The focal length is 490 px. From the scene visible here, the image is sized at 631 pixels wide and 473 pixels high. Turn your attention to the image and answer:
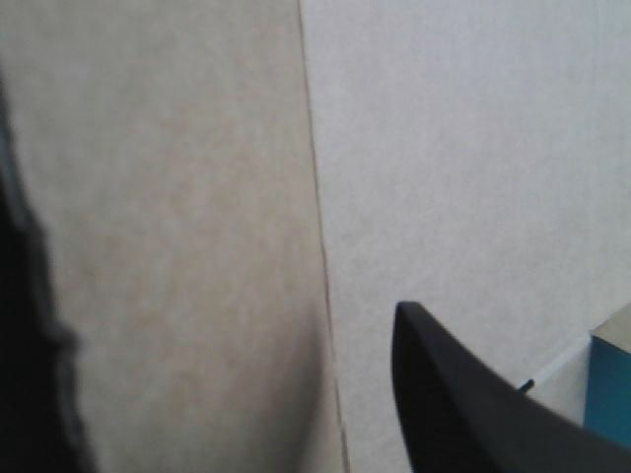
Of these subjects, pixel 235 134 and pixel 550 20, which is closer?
pixel 235 134

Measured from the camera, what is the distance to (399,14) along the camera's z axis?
14.8 centimetres

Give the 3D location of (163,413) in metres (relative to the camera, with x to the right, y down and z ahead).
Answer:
(-0.022, 0.030, 0.073)

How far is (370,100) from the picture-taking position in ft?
0.482

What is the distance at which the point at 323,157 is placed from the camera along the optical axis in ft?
0.457

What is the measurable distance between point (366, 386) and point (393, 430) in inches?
1.09

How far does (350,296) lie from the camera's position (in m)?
0.156

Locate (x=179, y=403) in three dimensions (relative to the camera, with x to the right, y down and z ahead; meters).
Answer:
(-0.021, 0.031, 0.079)

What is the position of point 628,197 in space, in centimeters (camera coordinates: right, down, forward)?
(17.7, -0.8, 27.5)

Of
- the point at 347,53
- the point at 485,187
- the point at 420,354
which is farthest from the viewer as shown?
the point at 485,187

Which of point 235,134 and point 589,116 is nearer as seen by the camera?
point 235,134

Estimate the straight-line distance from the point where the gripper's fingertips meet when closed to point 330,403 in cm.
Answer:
4.9

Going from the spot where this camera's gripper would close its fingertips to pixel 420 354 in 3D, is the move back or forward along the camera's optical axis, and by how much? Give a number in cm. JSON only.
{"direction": "back", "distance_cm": 2.6}

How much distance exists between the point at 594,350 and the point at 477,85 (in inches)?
7.35

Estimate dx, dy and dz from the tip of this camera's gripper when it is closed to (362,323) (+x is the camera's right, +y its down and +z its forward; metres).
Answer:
(0.015, 0.006, 0.042)

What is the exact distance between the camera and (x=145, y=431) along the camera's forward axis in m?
0.068

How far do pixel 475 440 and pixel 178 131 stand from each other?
0.086 m

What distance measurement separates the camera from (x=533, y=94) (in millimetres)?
200

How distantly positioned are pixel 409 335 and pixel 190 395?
0.147 feet

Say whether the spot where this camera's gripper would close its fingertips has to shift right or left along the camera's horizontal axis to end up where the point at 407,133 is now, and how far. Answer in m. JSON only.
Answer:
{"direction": "right", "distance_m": 0.030}

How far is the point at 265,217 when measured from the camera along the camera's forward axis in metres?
0.127

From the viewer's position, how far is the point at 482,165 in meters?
0.187

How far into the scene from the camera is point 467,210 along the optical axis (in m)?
0.187

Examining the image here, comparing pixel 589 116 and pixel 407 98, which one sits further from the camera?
pixel 589 116

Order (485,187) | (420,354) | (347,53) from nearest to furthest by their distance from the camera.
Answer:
(420,354) → (347,53) → (485,187)

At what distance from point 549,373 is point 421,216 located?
14.3 centimetres

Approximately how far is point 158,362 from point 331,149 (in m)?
0.073
